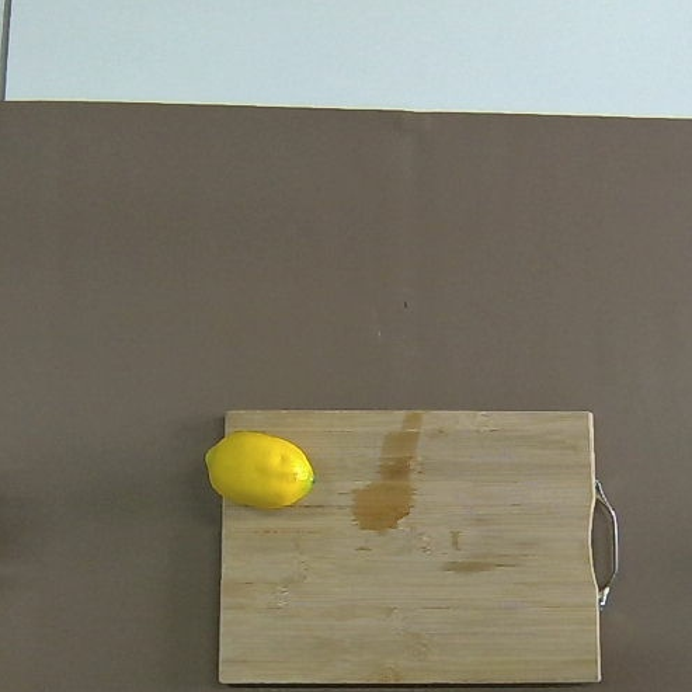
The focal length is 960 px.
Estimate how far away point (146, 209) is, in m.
0.917
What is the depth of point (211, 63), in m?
0.937
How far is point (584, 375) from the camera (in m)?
0.896
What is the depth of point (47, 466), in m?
0.882
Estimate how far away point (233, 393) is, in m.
0.889
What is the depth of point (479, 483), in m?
0.861
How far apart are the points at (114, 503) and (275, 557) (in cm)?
16.1
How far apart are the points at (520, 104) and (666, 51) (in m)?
0.155
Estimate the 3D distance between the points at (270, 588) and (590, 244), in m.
0.443
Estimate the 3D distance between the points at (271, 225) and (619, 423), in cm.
37.9
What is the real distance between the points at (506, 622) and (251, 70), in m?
0.583
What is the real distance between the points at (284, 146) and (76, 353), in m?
0.280
